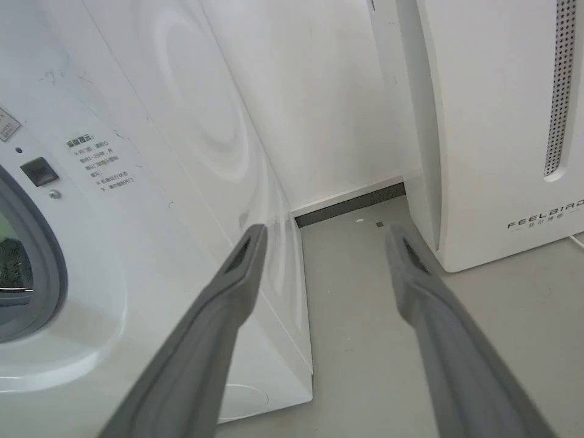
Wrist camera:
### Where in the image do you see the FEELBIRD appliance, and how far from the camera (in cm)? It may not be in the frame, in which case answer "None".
(498,122), 38 cm

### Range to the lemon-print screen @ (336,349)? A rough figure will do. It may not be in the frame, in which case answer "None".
None

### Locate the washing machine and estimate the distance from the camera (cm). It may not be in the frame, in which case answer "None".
(188,152), 33 cm

